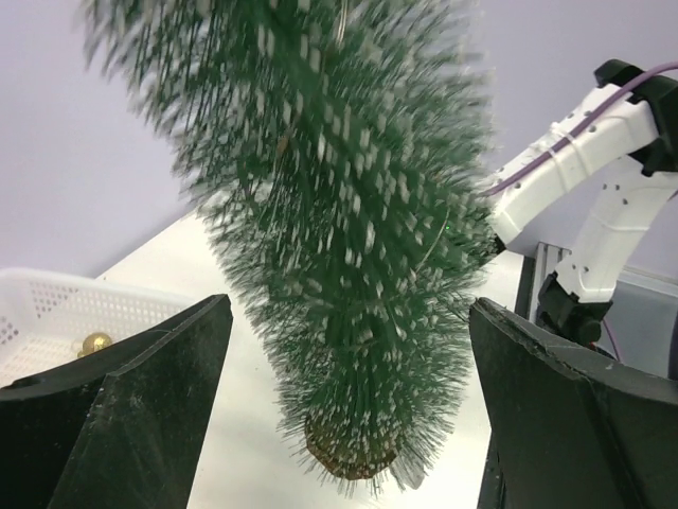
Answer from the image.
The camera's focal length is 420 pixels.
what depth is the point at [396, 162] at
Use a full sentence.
The range from the camera to the point at [396, 162] is 11.7 cm.
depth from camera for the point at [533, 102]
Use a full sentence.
The range from the camera to the point at [533, 102] is 75.7 cm.
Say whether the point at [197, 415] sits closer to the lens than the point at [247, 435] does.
yes
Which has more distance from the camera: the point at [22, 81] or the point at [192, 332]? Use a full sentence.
Given the point at [192, 332] and the point at [22, 81], the farther one from the lens is the point at [22, 81].
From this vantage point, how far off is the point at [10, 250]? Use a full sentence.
The z-distance from the camera to the point at [10, 250] is 60.0 cm.
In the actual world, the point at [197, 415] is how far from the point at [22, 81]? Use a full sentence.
The point at [197, 415] and the point at [22, 81] are 64.5 cm apart.
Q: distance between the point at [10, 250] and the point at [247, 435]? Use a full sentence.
The 3D distance between the point at [10, 250] and the point at [247, 435] comes to 44.1 cm.
